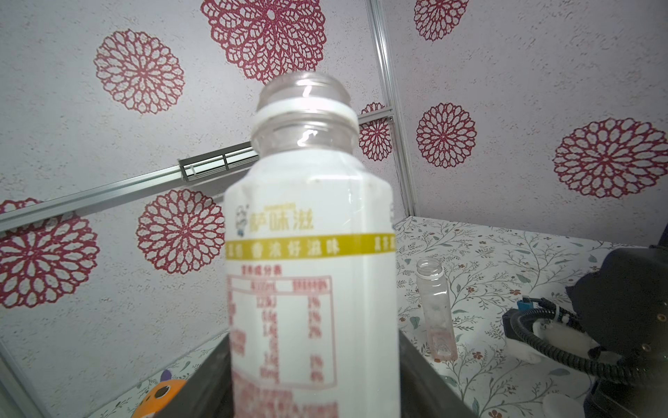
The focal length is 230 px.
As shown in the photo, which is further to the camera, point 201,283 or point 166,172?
point 201,283

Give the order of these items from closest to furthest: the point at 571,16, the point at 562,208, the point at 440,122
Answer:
the point at 571,16 → the point at 562,208 → the point at 440,122

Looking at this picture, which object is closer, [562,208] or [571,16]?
[571,16]

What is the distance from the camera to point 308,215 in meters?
0.057

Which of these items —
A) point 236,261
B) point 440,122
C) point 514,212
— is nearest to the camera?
point 236,261

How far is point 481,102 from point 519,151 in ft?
0.519

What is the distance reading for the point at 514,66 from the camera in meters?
0.569

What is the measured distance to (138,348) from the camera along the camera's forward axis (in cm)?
57.1

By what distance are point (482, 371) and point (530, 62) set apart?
2.064ft

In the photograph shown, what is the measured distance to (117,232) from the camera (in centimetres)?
54.1

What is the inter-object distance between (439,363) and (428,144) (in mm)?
654

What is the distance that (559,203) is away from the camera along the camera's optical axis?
23.10 inches

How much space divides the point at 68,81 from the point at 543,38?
102.1 centimetres

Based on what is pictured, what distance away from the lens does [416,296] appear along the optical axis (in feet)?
1.728

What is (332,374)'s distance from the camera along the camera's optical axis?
0.057 metres

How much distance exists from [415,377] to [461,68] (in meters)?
0.821

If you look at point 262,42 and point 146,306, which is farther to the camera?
point 262,42

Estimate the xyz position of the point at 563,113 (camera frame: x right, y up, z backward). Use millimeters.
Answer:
(557, 198, -529)

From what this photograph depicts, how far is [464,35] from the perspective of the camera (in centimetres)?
62.9

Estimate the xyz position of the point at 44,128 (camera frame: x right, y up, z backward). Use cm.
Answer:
(-55.4, 15.0, -47.3)

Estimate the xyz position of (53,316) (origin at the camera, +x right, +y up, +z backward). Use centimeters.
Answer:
(-56.3, -22.0, -49.7)

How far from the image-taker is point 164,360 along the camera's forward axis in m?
0.599

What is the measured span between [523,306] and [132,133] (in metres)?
0.776
